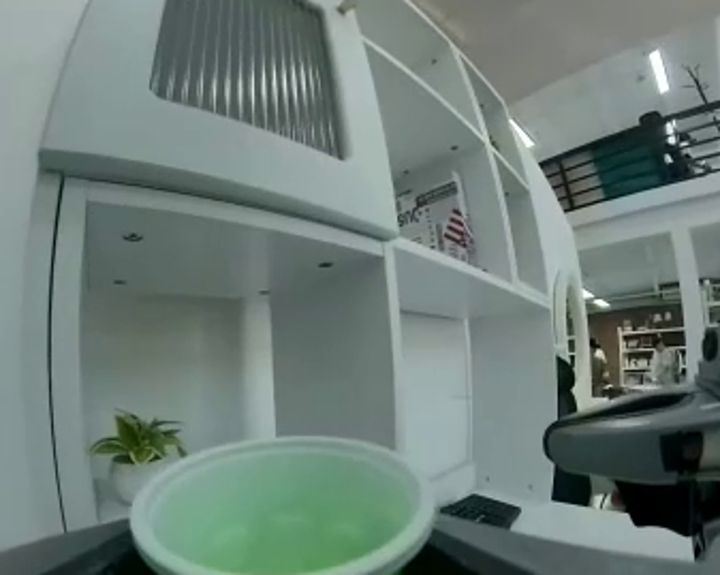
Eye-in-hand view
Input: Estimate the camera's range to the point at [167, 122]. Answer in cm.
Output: 17.5 cm
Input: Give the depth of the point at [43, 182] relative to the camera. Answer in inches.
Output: 5.0 in
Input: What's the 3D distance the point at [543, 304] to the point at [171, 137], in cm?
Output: 81.5 cm
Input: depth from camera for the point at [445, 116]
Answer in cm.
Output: 59.4 cm
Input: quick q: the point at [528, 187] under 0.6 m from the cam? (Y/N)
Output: N
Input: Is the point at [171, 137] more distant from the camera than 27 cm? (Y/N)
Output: N
